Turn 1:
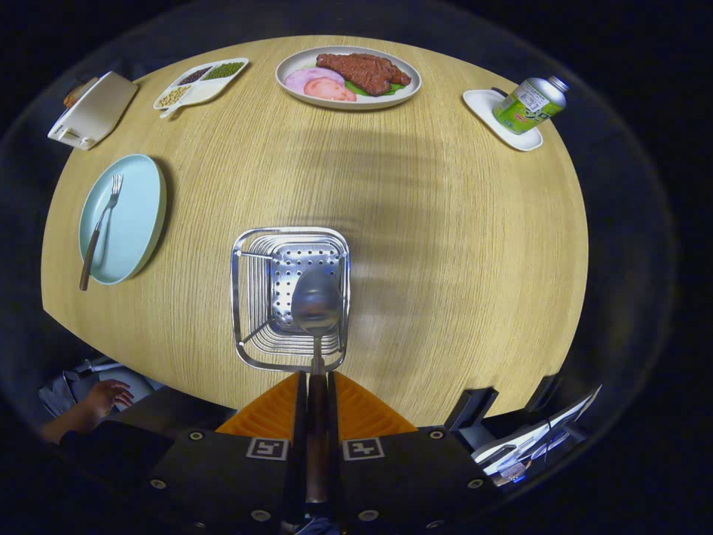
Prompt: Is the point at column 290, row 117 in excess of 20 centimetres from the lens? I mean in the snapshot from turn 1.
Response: yes

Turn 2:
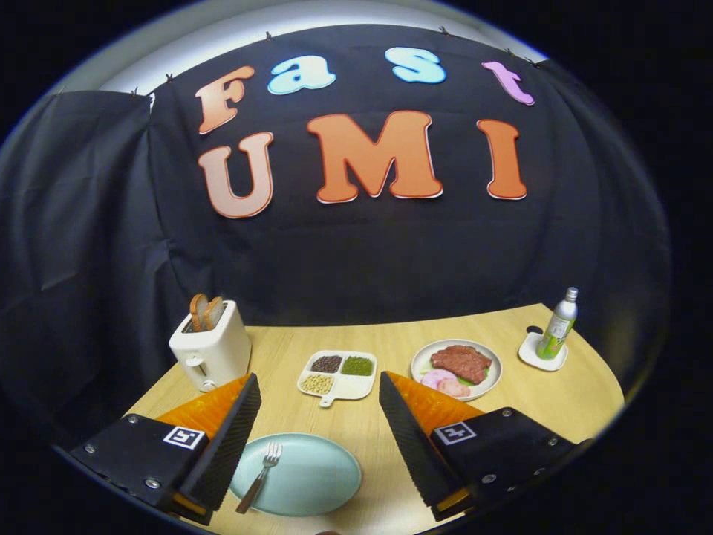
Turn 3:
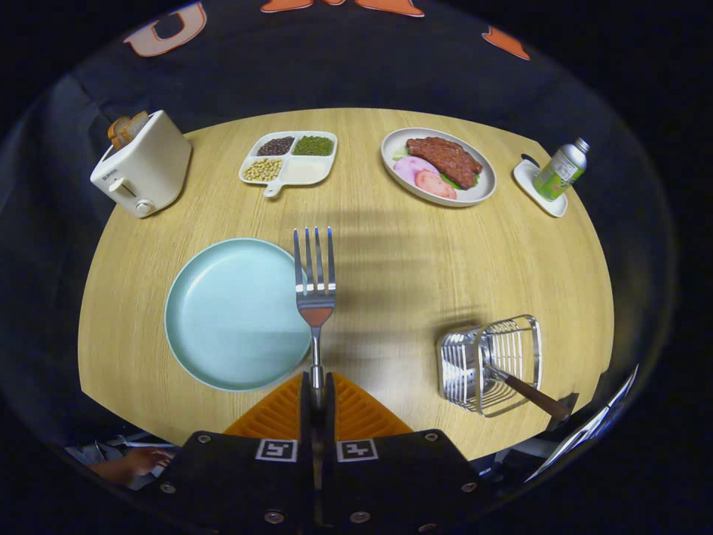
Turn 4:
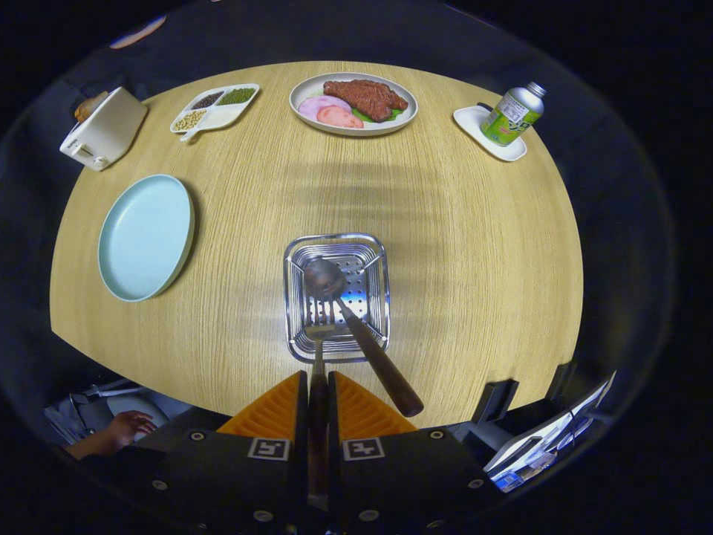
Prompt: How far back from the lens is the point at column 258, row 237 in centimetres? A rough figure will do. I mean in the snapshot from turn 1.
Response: 23 centimetres

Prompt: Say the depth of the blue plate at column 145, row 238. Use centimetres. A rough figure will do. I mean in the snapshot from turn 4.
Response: 25 centimetres

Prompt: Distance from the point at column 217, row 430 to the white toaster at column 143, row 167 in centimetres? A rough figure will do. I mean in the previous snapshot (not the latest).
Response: 46 centimetres

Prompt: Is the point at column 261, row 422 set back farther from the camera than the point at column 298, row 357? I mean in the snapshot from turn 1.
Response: no

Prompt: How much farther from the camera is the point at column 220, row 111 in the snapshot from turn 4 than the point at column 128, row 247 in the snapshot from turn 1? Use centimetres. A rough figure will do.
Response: 7 centimetres

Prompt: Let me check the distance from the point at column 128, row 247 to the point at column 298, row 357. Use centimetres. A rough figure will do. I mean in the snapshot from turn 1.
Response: 28 centimetres

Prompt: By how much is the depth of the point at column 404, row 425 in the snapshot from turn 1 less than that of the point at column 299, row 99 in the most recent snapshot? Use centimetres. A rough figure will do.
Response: 22 centimetres

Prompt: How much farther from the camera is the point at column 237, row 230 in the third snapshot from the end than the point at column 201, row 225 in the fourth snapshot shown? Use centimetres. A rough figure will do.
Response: 44 centimetres

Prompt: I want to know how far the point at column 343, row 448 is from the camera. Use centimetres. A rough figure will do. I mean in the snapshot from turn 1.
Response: 6 centimetres

